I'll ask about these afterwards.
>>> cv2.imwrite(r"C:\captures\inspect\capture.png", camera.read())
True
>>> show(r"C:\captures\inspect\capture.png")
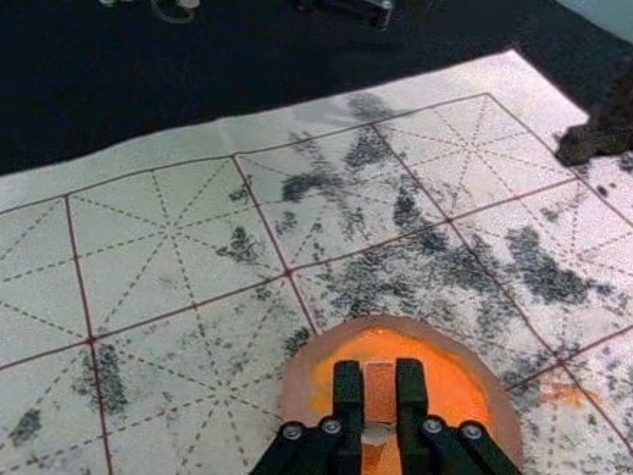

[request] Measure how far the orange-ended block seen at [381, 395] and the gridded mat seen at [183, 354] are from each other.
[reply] I get 0.132 m.
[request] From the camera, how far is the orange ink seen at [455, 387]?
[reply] Depth: 0.238 m.
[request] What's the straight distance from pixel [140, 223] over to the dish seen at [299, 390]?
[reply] Close to 0.139 m.
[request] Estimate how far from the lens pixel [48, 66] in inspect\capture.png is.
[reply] It's 0.418 m away.
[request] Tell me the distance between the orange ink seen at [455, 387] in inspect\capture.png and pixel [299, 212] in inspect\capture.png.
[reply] I get 0.136 m.
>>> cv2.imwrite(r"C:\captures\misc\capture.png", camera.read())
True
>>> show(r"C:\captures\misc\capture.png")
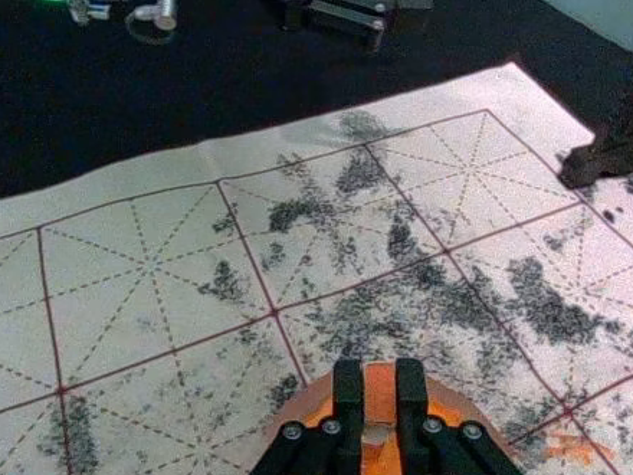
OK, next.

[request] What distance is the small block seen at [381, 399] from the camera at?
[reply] I'd say 0.163 m.
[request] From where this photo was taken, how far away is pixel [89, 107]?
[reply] Somewhere near 0.385 m.
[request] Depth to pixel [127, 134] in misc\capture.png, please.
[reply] 0.366 m from the camera.
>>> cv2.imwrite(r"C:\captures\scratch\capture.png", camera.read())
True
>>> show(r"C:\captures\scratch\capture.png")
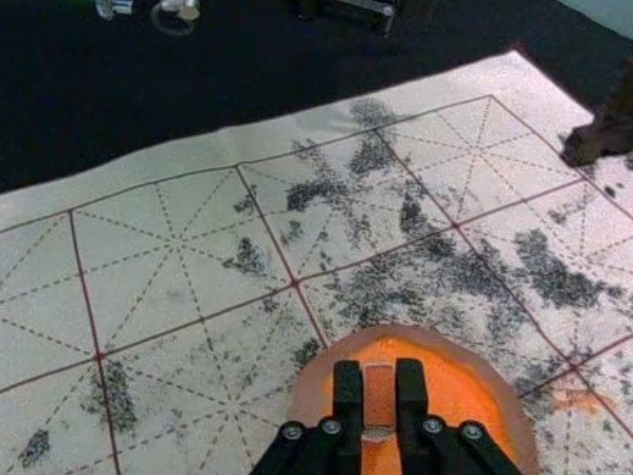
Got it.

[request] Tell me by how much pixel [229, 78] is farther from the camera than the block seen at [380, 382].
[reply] Approximately 0.256 m.
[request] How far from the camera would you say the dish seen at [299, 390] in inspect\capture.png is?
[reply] It's 0.243 m away.
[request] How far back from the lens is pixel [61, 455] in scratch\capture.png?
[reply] It's about 0.243 m away.
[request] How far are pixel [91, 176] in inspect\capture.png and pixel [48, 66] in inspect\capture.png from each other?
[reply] About 0.132 m.
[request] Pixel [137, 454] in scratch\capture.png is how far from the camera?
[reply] Looks like 0.242 m.
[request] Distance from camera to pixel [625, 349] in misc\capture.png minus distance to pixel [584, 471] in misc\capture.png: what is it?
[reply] The gap is 0.035 m.
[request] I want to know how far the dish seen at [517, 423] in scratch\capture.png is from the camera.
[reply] The depth is 0.228 m.
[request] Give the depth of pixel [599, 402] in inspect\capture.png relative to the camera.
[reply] The camera is 0.249 m from pixel [599, 402] in inspect\capture.png.
